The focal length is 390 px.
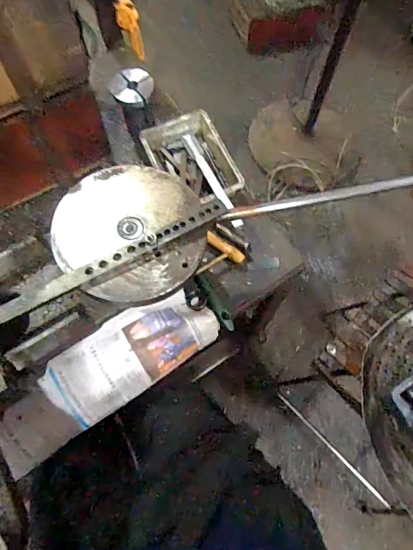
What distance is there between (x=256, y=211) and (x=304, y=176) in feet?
3.426

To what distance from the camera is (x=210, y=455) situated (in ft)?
1.840

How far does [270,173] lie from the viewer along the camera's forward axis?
1.506 meters

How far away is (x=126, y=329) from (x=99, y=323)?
7.3cm

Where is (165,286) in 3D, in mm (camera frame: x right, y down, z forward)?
(-50, 14, 475)

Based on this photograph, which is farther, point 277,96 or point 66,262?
point 277,96

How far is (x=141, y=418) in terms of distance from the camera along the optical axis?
0.575 metres

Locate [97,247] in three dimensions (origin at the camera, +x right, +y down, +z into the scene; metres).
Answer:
(-0.134, -0.033, 0.480)

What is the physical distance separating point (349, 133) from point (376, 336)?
1.177 meters

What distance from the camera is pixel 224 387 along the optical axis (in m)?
0.607

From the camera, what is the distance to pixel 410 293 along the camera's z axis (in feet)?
2.344

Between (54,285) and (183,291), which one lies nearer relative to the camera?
(54,285)

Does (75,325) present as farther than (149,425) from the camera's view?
No

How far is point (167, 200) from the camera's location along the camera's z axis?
51.2 centimetres

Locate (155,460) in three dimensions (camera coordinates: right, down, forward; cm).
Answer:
(-7.1, 25.8, 54.9)

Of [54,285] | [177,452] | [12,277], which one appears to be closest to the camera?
[54,285]

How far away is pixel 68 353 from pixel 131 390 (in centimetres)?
10.2

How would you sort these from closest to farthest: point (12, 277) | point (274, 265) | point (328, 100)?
point (12, 277)
point (274, 265)
point (328, 100)

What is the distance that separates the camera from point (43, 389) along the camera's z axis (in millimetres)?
526

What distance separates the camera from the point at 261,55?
1699mm

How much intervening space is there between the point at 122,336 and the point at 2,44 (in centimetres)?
46.4

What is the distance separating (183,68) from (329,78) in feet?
2.174

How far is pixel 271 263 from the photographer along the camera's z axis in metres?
0.629
